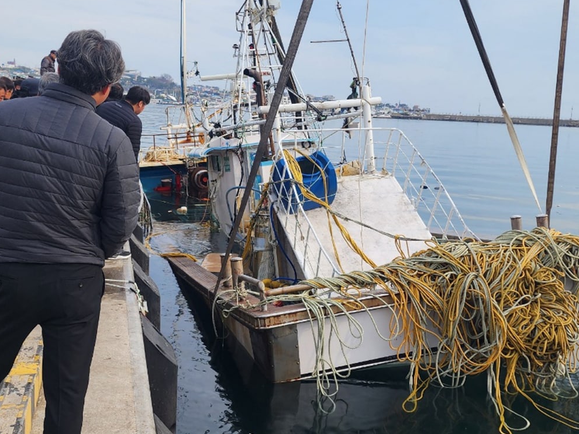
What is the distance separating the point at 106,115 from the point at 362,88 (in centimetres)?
419

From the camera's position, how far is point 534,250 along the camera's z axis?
634cm

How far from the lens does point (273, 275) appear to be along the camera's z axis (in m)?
8.65

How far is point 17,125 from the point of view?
2381 mm

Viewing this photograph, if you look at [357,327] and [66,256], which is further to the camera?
[357,327]

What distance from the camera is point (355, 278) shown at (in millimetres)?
6530

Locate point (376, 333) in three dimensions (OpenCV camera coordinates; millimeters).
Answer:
(893, 1204, 6506)

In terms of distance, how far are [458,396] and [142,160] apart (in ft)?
66.1

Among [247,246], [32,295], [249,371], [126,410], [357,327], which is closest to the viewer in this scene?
[32,295]

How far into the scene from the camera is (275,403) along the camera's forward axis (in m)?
6.55

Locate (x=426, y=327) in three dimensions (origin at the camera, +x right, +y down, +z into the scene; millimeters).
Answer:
(1384, 1127, 6410)

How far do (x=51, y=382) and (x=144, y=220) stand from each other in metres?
14.1

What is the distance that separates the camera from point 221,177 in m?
16.4

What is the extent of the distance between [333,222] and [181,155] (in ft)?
59.6

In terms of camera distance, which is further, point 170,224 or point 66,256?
point 170,224

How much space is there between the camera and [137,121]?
6.09 m

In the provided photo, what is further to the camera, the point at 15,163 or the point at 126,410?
the point at 126,410

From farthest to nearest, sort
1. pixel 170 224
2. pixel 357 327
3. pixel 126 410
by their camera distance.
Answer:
pixel 170 224 > pixel 357 327 > pixel 126 410

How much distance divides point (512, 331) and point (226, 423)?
9.63 feet

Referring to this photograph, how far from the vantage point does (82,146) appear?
7.80 ft

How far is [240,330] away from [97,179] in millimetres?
5115

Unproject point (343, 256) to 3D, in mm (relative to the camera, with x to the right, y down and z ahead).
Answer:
(658, 485, 7737)

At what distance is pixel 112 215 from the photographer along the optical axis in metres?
2.48
